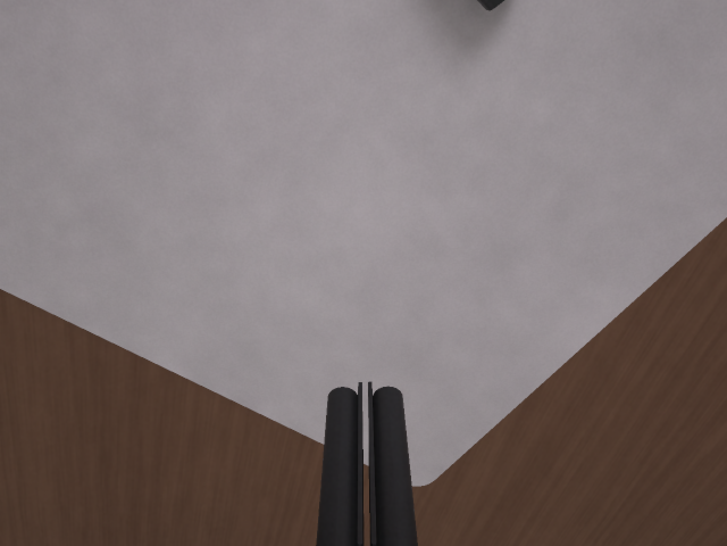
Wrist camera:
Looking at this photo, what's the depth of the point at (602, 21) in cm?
15.0

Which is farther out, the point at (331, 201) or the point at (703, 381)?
point at (703, 381)

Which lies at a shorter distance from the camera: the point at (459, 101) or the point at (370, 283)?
point at (459, 101)

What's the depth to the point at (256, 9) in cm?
14.9

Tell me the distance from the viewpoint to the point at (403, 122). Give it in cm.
16.4

